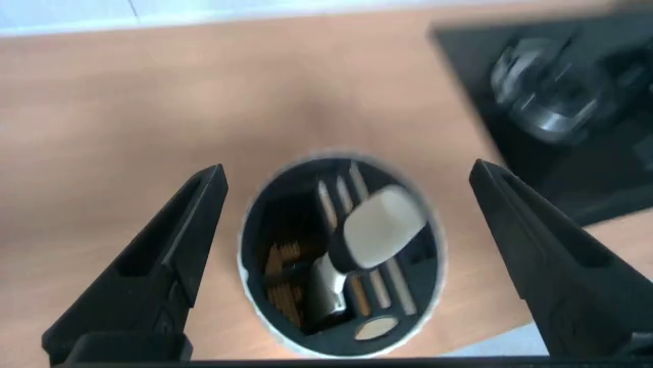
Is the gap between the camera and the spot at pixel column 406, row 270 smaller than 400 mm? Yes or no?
Yes
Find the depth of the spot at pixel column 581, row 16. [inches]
~29.5 in
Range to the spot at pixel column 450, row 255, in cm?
~46.1 cm
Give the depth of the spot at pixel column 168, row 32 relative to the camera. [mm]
~534 mm
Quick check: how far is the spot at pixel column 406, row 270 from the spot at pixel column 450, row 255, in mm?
~264 mm
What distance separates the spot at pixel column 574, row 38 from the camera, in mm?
~690 mm
